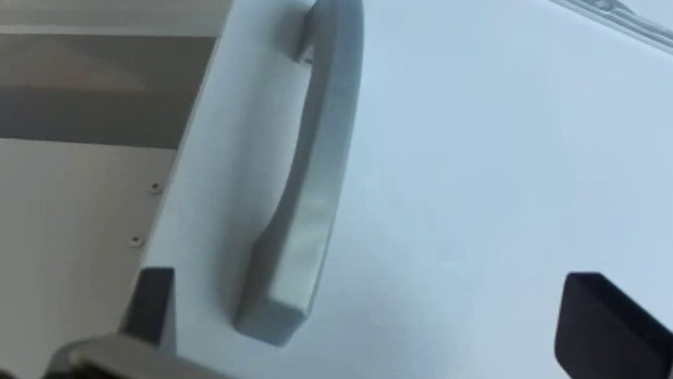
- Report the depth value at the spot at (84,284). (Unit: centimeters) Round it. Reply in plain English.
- It's 31 centimeters away.
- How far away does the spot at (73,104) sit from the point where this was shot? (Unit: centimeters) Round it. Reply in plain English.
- The depth is 48 centimeters.
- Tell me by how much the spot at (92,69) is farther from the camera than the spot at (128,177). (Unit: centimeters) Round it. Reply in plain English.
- Roughly 11 centimeters farther from the camera.
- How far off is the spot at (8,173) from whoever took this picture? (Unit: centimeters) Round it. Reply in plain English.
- About 35 centimeters.
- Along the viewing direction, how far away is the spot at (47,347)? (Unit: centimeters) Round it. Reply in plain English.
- Its depth is about 29 centimeters.
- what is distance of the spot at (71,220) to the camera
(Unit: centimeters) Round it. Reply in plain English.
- It's about 33 centimeters away.
